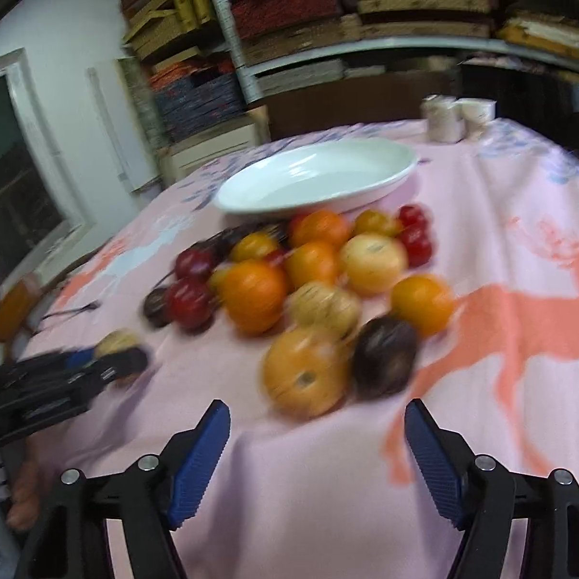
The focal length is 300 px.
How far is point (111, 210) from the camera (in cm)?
110.9
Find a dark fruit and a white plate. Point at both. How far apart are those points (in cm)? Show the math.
Dark fruit: at (387, 343), depth ~ 12.7 cm
White plate: at (347, 174), depth ~ 36.2 cm
Offset across the image ~ 21.5 cm
Depth offset = 36.2 - 12.7 = 23.5 cm
Total distance = sqrt(offset across the image**2 + depth offset**2) = sqrt(21.5**2 + 23.5**2) = 31.9 cm
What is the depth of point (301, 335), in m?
0.14
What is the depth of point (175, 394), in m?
0.18
